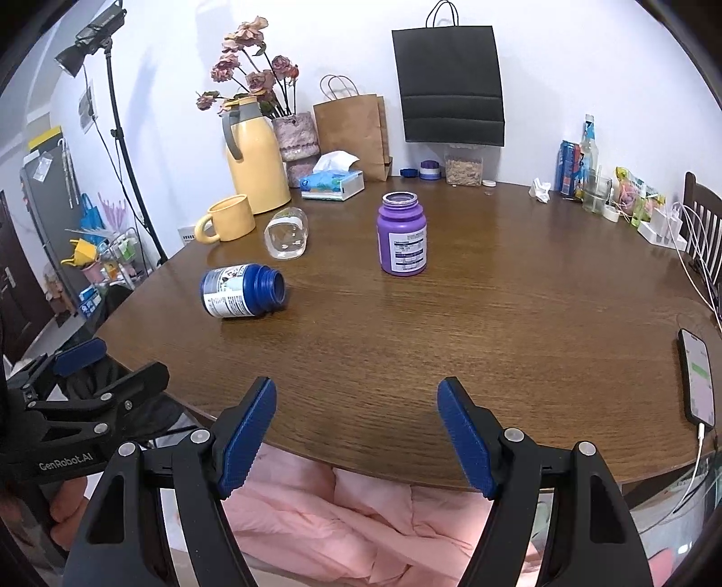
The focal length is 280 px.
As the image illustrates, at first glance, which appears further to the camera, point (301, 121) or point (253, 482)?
point (301, 121)

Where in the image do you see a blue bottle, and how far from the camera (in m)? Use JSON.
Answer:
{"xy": [242, 291], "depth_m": 0.291}

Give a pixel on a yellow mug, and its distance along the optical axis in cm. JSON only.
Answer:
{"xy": [228, 219], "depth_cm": 51.4}

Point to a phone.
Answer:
(698, 379)

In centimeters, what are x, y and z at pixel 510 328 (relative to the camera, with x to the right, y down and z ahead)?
(16.3, 2.3, 26.2)

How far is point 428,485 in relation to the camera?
0.16 m

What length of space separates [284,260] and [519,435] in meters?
0.42

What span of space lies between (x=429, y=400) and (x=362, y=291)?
167 millimetres

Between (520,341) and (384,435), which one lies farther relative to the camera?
(520,341)

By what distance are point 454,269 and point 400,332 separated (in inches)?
5.43

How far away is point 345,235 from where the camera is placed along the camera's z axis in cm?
47.3

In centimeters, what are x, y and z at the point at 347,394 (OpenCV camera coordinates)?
(-0.8, 7.6, 23.3)

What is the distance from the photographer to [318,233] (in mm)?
495

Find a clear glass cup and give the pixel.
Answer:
(287, 239)

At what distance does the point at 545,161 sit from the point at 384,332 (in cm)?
74.0

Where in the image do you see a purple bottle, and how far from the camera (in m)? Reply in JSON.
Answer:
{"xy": [403, 235], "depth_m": 0.315}

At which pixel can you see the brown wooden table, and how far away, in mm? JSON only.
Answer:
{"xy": [497, 325], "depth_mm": 268}

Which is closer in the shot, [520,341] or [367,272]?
[520,341]

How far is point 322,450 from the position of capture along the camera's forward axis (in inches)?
7.65

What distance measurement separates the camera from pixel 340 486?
0.698 ft

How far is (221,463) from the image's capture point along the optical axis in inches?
2.45

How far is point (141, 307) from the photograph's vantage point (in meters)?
0.40

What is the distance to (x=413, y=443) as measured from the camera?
0.19 m
